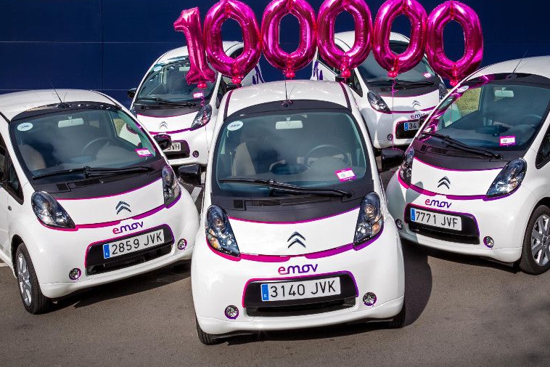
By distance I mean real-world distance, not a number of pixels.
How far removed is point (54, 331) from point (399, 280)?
2793 mm

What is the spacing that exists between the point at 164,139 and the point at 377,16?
3.47 meters

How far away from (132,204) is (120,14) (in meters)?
9.93

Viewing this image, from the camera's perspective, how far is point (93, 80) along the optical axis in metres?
16.8

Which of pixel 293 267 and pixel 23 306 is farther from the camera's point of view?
pixel 23 306

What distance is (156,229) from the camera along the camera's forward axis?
7454mm

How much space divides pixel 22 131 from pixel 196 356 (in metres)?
2.97

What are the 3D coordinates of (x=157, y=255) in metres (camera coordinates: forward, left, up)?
(7.51, 1.01, -0.62)

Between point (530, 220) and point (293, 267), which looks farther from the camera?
point (530, 220)

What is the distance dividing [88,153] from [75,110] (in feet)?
1.94

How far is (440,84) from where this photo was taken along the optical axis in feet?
41.2

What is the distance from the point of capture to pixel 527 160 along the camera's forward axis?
758cm

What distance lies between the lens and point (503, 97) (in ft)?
27.9

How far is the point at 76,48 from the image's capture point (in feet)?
54.6

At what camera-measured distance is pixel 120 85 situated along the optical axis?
55.3 ft

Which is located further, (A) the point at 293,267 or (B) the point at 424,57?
(B) the point at 424,57

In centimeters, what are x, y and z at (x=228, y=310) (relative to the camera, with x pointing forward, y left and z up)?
(608, 32, -88)

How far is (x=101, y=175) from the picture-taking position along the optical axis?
7637 mm

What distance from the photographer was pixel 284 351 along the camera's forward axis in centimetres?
629

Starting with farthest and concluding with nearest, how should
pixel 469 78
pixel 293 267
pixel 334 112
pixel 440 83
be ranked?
1. pixel 440 83
2. pixel 469 78
3. pixel 334 112
4. pixel 293 267

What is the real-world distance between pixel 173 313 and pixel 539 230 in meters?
3.23

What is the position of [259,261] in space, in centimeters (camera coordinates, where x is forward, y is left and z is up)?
(608, 11, -55)

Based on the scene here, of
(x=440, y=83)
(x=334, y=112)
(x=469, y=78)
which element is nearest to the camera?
(x=334, y=112)
